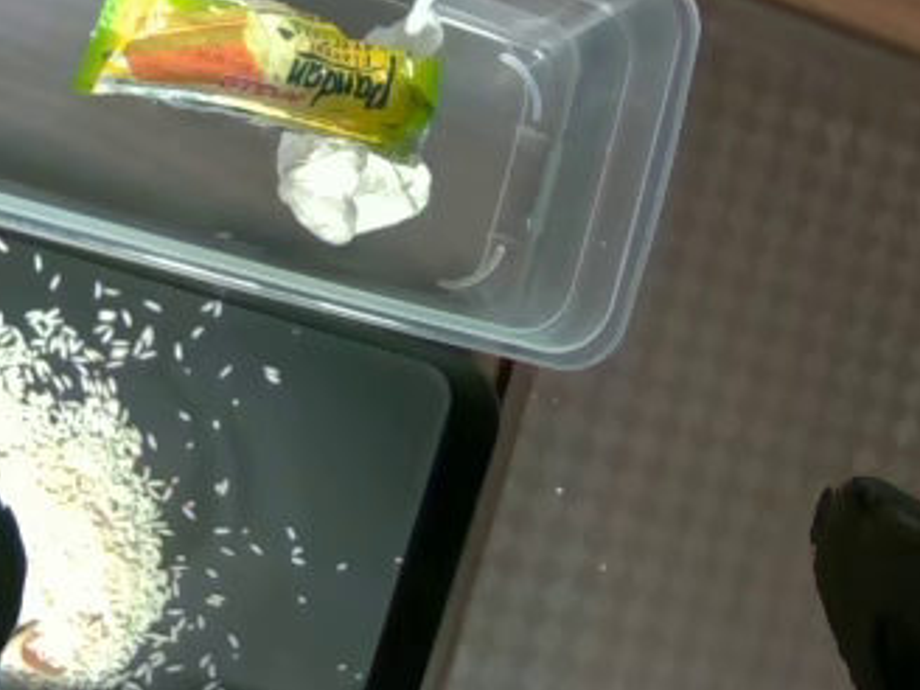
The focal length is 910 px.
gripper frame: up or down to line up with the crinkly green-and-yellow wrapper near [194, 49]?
down
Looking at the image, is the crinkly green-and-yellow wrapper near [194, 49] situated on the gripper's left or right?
left
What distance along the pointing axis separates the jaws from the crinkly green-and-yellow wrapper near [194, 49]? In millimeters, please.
around 257 millimeters
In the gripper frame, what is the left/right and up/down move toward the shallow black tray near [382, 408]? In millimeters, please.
left 11 millimeters / down 166 millimeters
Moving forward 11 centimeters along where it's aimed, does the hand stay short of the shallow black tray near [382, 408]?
yes
